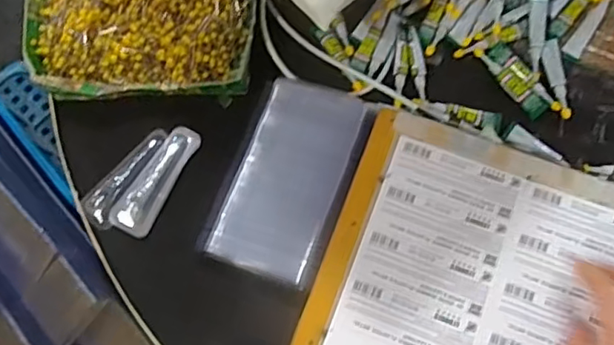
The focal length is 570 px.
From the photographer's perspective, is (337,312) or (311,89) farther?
(311,89)

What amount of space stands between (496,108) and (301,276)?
0.24 m

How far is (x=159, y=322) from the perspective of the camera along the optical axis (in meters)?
0.51

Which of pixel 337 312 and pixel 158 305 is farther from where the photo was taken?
pixel 158 305

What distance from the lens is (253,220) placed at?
493mm

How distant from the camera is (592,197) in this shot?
469mm

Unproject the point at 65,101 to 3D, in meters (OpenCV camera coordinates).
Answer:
(-0.231, -0.068, 0.546)

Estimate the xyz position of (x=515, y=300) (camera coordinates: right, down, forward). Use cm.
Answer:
(16.3, 10.0, 44.8)

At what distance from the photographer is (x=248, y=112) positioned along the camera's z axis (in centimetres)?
51.9

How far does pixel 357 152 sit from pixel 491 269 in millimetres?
146

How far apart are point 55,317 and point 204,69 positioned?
0.33 metres

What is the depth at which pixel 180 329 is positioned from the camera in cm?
50.3

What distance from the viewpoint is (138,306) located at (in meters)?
0.51

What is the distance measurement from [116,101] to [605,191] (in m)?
0.44

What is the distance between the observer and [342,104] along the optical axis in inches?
20.25

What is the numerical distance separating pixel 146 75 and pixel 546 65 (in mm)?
375

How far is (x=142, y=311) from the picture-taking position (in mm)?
510

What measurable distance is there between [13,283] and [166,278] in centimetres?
25.4

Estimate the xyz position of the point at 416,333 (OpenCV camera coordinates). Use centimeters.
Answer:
(8.5, 12.5, 44.2)

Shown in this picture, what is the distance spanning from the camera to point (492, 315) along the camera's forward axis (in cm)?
44.5

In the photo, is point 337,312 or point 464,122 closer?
point 337,312
